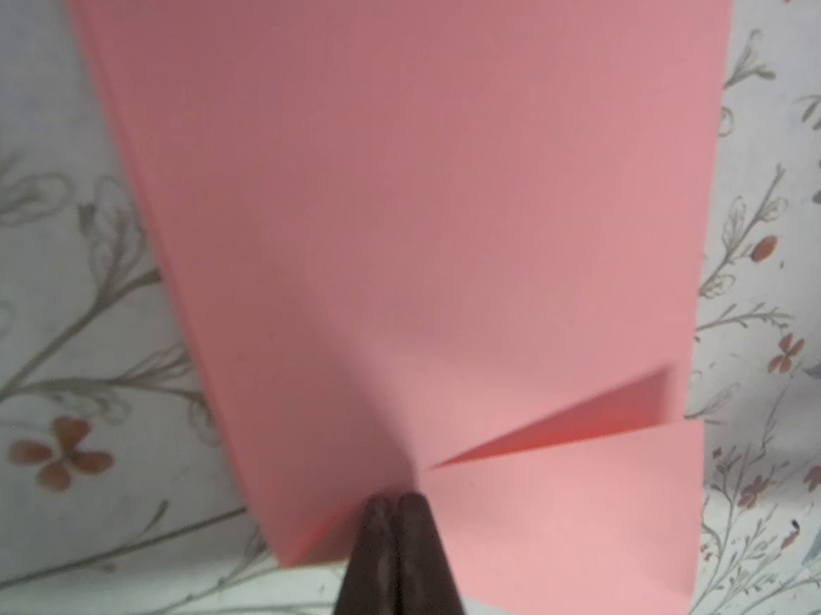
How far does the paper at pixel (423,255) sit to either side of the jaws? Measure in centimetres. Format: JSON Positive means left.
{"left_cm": -0.5}
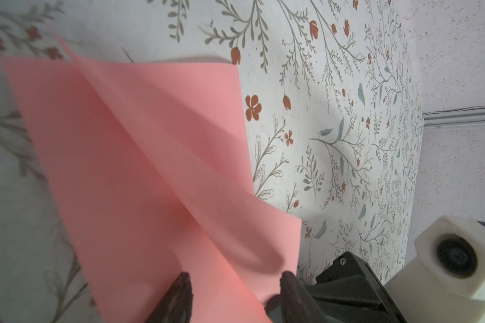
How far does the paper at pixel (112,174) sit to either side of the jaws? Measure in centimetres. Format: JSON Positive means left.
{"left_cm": 5.2}
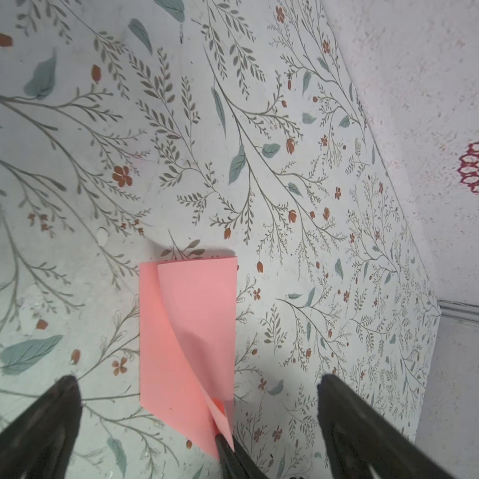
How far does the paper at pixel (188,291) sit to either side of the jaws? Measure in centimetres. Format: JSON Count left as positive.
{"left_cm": 0.9}
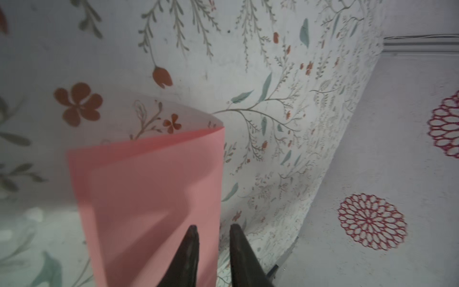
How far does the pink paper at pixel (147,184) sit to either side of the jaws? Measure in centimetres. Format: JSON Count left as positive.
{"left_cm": 4.0}
